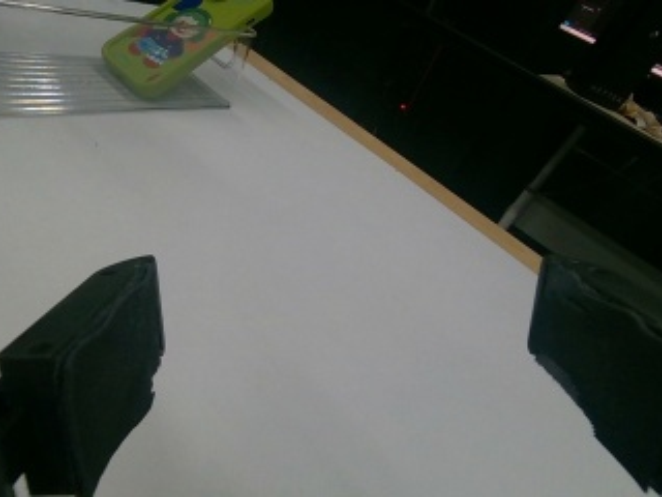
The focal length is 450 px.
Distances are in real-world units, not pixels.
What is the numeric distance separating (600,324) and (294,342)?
7.12 inches

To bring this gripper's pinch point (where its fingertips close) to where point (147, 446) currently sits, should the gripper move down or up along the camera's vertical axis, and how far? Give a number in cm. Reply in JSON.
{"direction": "down", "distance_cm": 7.0}

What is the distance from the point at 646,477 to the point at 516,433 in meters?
0.211

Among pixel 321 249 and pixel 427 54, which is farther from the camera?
pixel 427 54

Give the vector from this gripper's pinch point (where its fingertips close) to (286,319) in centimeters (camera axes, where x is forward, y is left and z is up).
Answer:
(13.9, 2.8, -3.3)

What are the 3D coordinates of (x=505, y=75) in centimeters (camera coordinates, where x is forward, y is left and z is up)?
(107.1, -40.8, 40.5)

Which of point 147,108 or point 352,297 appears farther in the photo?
point 147,108

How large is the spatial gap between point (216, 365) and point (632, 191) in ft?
5.723

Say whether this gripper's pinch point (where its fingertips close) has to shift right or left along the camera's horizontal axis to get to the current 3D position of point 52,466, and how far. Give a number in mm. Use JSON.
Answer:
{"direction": "left", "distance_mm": 41}

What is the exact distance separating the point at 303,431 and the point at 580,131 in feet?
5.174

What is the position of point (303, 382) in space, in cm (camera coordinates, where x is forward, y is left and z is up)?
(22.4, 1.4, -6.6)

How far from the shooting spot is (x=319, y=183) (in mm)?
392

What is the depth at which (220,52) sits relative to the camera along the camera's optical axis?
1.285 feet

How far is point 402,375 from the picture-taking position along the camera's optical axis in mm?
257

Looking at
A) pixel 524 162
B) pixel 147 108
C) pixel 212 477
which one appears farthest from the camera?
pixel 524 162

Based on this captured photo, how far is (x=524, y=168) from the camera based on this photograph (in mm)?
1644

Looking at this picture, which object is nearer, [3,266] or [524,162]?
[3,266]

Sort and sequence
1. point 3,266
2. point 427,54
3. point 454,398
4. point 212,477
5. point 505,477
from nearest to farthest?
point 212,477 < point 3,266 < point 505,477 < point 454,398 < point 427,54

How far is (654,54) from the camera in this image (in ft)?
3.474

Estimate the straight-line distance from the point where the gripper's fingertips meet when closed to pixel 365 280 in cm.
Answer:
20.0

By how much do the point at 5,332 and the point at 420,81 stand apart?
1.945 m

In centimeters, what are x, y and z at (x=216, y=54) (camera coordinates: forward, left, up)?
(39.0, 10.2, 17.1)

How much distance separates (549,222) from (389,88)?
800 mm

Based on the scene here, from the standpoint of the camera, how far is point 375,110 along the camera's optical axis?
185.1 cm

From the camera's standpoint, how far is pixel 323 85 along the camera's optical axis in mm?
1732

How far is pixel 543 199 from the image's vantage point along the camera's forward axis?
5.442ft

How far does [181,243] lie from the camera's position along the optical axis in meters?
0.262
